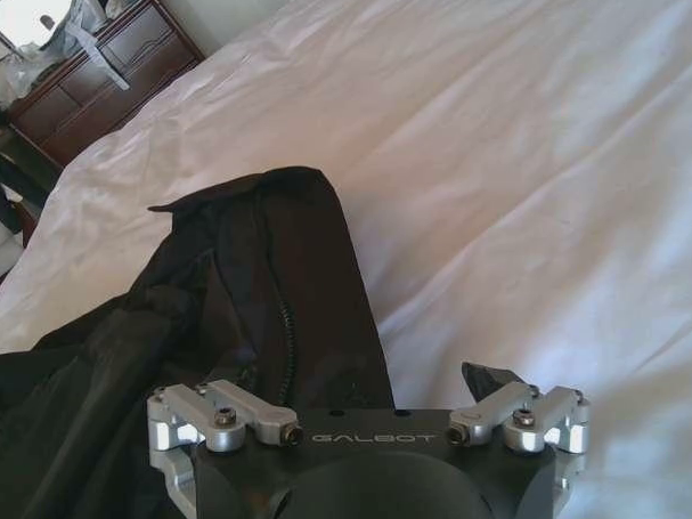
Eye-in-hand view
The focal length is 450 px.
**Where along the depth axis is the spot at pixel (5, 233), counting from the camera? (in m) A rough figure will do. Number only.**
2.63

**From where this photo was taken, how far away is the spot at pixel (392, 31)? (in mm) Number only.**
621

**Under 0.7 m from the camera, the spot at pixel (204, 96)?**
No

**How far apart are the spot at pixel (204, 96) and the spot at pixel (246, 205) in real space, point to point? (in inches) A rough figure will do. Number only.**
32

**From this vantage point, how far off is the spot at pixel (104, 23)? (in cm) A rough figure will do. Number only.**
253

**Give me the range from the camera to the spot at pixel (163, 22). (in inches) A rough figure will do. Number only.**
101

